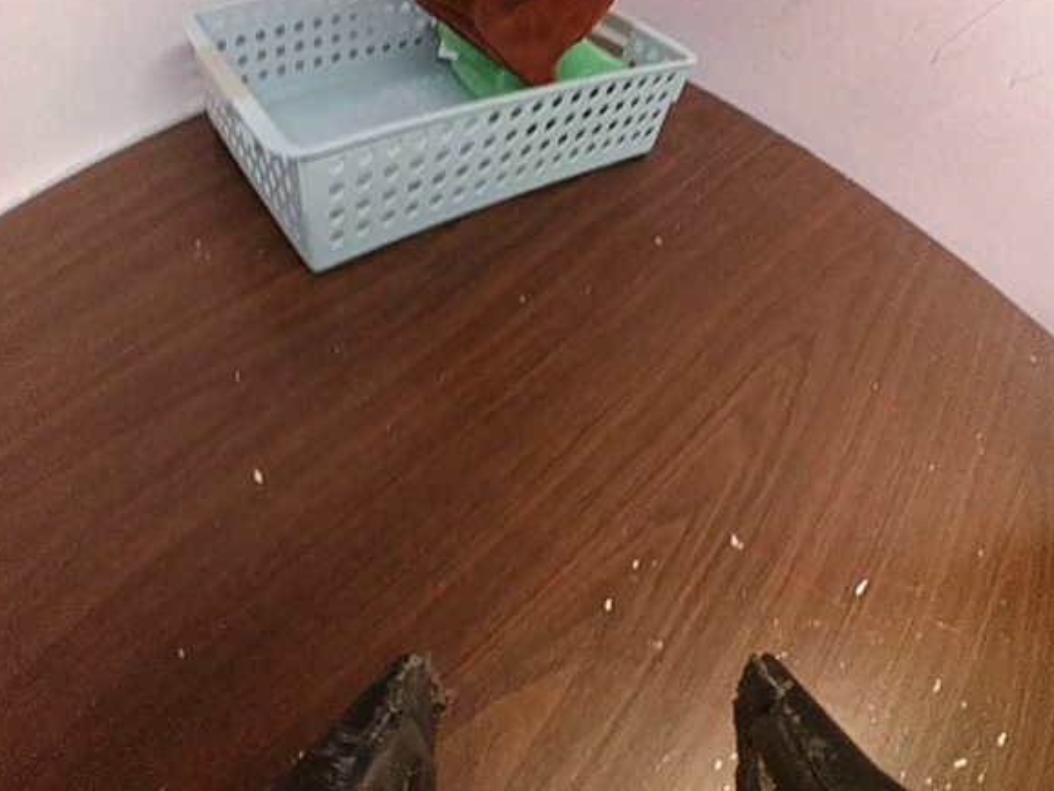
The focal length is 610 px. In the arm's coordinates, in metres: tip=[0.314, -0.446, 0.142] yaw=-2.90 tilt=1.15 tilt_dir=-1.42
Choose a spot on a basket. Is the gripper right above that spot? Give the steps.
Basket: pixel (362, 170)
Spot straight below the gripper: (506, 753)
Offset right in the picture ≈ -0.095 m
Offset up in the picture ≈ 0.220 m
Picture right, in the arm's axes = (cos(yaw), sin(yaw)) = (cos(-2.90), sin(-2.90)) = (-0.971, -0.239)
Picture up, in the arm's axes = (-sin(yaw), cos(yaw)) = (0.239, -0.971)
Move = offset right · picture right + offset up · picture up = -0.095 · (-0.971, -0.239) + 0.220 · (0.239, -0.971) = (0.145, -0.191) m
Goal = tip + move = (0.314, -0.446) + (0.145, -0.191) = (0.459, -0.637) m
Length of the move = √(0.145² + (-0.191)²) = 0.240 m
Lined up (within 0.02 m)? 0.240 ≥ 0.02, so no
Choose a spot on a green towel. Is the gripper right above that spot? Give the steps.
Green towel: pixel (486, 79)
Spot straight below the gripper: (506, 753)
Offset right in the picture ≈ -0.059 m
Offset up in the picture ≈ 0.415 m
Picture right, in the arm's axes = (cos(yaw), sin(yaw)) = (cos(-2.90), sin(-2.90)) = (-0.971, -0.239)
Picture up, in the arm's axes = (-sin(yaw), cos(yaw)) = (0.239, -0.971)
Move = offset right · picture right + offset up · picture up = -0.059 · (-0.971, -0.239) + 0.415 · (0.239, -0.971) = (0.156, -0.389) m
Goal = tip + move = (0.314, -0.446) + (0.156, -0.389) = (0.470, -0.835) m
Length of the move = √(0.156² + (-0.389)²) = 0.419 m
Lined up (within 0.02 m)? 0.419 ≥ 0.02, so no
